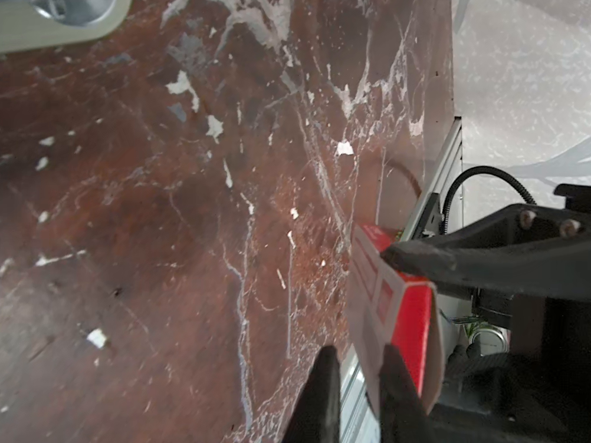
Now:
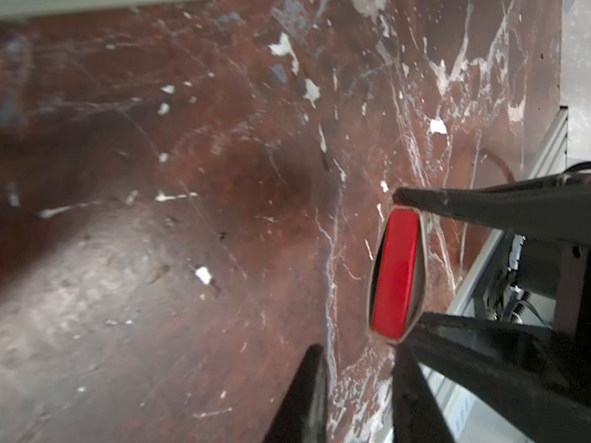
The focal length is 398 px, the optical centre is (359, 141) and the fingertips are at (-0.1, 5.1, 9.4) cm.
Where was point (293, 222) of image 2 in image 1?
[199, 264]
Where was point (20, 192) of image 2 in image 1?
out of view
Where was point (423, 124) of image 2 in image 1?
[330, 147]
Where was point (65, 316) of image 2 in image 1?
out of view
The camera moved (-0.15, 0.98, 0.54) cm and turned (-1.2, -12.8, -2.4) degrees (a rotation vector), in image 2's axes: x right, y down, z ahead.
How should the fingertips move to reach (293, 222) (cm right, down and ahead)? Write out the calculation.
Same point in image 1: (199, 264)
Lens distortion: small, but non-square pixels can throw off triangulation
Estimated depth ≈ 17.9 cm
Right of the camera ≈ -2.9 cm
Down from the camera ≈ 3.4 cm
Offset = (right, down, depth) - fingertips = (-2.9, 3.4, 17.9) - (-0.1, 5.1, 9.4) = (-2.8, -1.7, 8.5) cm
Between the fingers? no
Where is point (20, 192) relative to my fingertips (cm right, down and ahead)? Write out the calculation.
Same point in image 1: out of view, so can't triangulate
Estimated depth ≈ 10.0 cm
Right of the camera = (x - centre x) * depth / focal length = (20 - 359) * 10.0 / 398 = -8.5 cm
Down from the camera = (y - centre y) * depth / focal length = (192 - 141) * 10.0 / 398 = 1.3 cm
Offset = (right, down, depth) - fingertips = (-8.5, 1.3, 10.0) - (-0.1, 5.1, 9.4) = (-8.4, -3.8, 0.6) cm
Between the fingers? no
